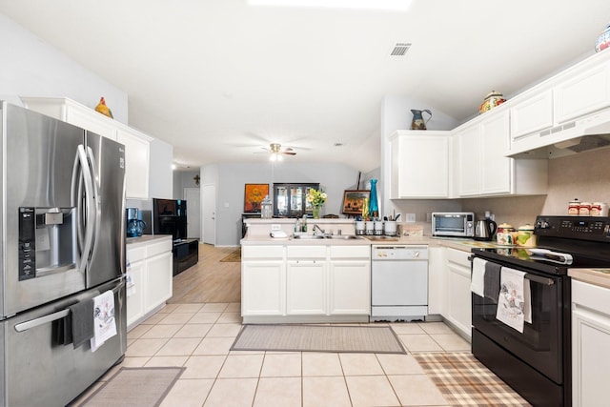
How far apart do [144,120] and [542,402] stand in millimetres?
5253

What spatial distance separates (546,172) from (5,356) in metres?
3.73

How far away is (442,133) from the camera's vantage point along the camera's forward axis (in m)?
3.02

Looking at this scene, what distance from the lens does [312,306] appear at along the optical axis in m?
2.66

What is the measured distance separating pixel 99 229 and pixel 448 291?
2946mm

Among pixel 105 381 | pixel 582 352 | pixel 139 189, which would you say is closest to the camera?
pixel 582 352

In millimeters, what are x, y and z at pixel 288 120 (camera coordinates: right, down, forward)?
(-272, -1351, 4340)

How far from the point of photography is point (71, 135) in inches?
61.2

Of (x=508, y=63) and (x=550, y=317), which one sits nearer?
(x=550, y=317)

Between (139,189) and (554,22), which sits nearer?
(554,22)

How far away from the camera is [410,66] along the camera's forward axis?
8.93 feet

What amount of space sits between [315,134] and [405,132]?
2438 mm

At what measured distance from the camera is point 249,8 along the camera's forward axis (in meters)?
2.02

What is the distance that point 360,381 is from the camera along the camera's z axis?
71.4 inches

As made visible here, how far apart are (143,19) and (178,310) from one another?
9.37 feet

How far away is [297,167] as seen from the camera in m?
8.23

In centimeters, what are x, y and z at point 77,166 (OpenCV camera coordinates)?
(-136, -22, 159)

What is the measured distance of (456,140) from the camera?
294cm

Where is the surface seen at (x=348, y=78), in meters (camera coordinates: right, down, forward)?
(0.49, -1.41, 3.01)

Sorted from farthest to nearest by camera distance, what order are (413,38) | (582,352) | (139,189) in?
1. (139,189)
2. (413,38)
3. (582,352)

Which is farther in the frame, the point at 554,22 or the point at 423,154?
the point at 423,154

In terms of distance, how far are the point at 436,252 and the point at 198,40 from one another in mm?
2995

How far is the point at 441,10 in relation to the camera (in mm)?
2016
